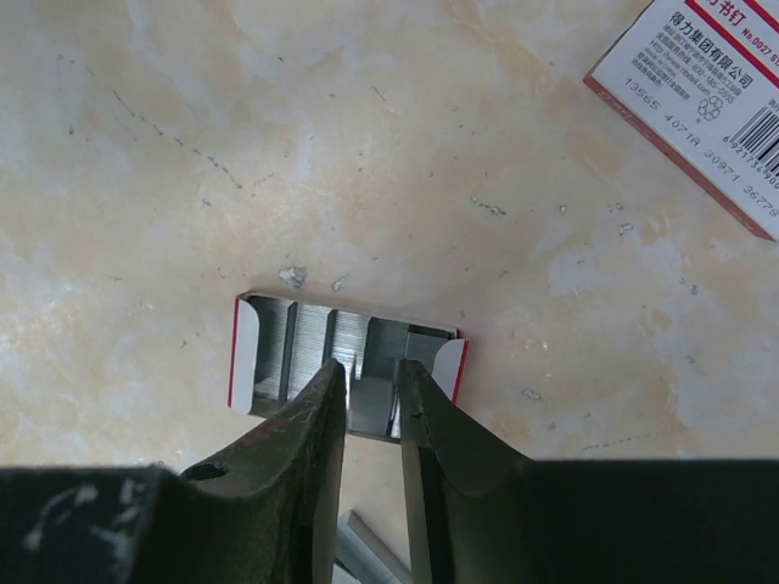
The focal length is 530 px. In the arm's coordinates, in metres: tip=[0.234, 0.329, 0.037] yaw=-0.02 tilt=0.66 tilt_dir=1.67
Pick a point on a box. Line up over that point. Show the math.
Box: at (723, 78)
Spot straight below the gripper: (380, 350)
Error right in the picture ~ 0.087 m
Error up in the picture ~ 0.079 m
Picture right, in the arm's axes = (cos(yaw), sin(yaw)) = (cos(-0.02), sin(-0.02)) = (1.000, -0.020)
Picture up, in the arm's axes = (-sin(yaw), cos(yaw)) = (0.020, 1.000)
Move = error right * picture right + error up * picture up = 0.087 * (1.000, -0.020) + 0.079 * (0.020, 1.000) = (0.089, 0.077) m
Target = tip + move = (0.234, 0.329) + (0.089, 0.077) = (0.323, 0.406) m
Length of the move = sqrt(0.089**2 + 0.077**2) = 0.118 m
Lined up before moving (within 0.02 m)? 0.118 >= 0.02, so no
